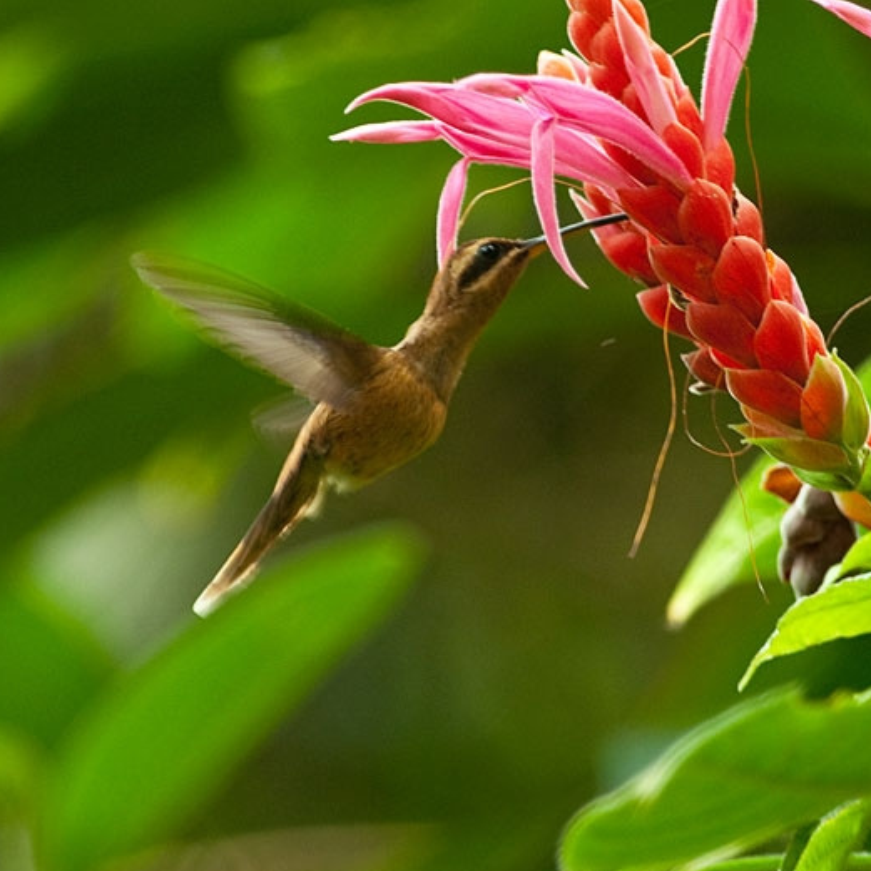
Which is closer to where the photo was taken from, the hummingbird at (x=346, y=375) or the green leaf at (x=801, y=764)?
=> The green leaf, by the look of it.
